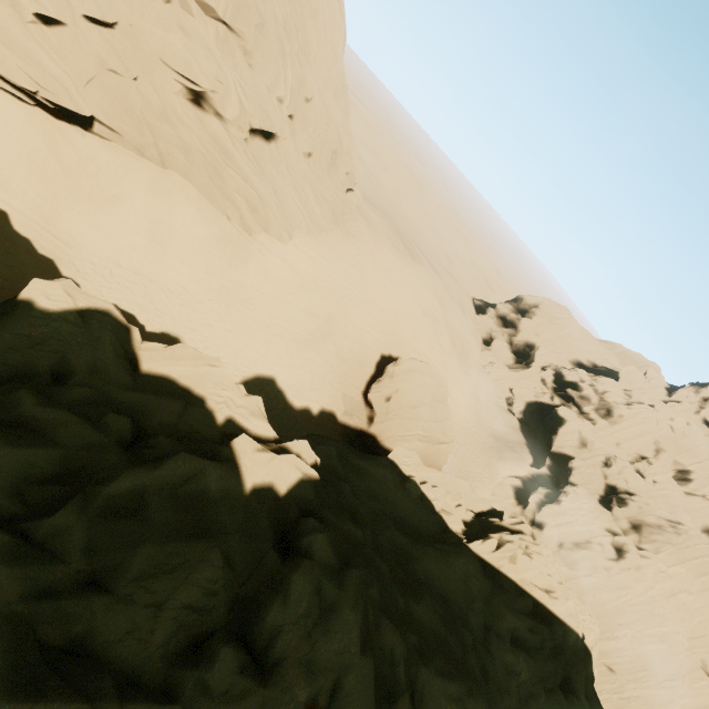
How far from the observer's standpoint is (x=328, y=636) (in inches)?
225

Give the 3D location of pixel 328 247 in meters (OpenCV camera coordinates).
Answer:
(-2.49, -10.24, 33.97)

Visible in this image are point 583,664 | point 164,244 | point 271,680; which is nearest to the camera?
point 271,680

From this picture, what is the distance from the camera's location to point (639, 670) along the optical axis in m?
28.4

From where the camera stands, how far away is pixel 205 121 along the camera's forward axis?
22.7 metres

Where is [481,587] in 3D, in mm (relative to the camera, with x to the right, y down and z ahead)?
(5007, 9204, 13992)

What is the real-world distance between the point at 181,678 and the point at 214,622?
2.39ft

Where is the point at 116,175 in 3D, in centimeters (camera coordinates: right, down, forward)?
(-1322, -995, 1972)

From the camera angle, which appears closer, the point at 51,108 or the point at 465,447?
the point at 51,108

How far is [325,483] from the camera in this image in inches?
394

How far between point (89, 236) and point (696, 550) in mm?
56612

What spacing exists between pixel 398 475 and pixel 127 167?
22.4 meters

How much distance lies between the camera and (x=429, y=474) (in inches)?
740

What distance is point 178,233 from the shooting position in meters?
22.4

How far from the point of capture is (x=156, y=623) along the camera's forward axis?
15.2 ft

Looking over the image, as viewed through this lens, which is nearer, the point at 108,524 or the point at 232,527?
the point at 108,524

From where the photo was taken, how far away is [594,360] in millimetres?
71250

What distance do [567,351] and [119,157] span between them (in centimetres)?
7698

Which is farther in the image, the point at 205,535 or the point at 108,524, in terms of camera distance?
the point at 205,535

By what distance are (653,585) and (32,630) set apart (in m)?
44.0

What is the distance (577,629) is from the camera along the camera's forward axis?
14.7m

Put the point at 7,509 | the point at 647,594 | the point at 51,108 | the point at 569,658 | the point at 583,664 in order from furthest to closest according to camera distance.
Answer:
the point at 647,594 → the point at 51,108 → the point at 583,664 → the point at 569,658 → the point at 7,509

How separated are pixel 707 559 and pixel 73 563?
5261 centimetres
